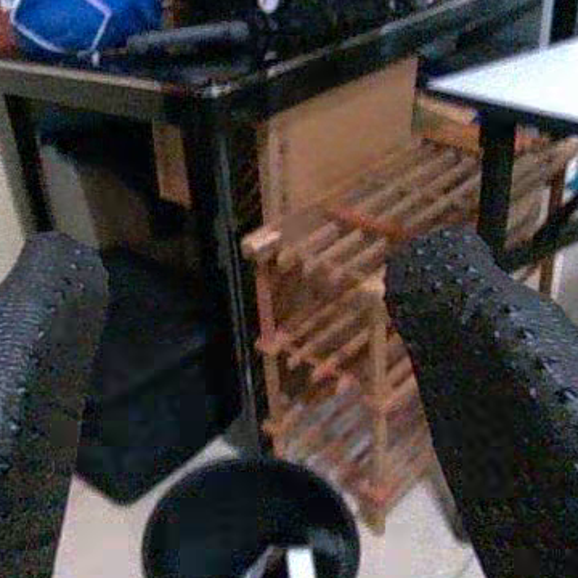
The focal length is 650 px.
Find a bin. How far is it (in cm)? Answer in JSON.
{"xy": [248, 538], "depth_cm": 85.7}
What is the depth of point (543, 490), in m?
0.066
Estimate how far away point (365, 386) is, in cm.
88.4
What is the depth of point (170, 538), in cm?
82.0
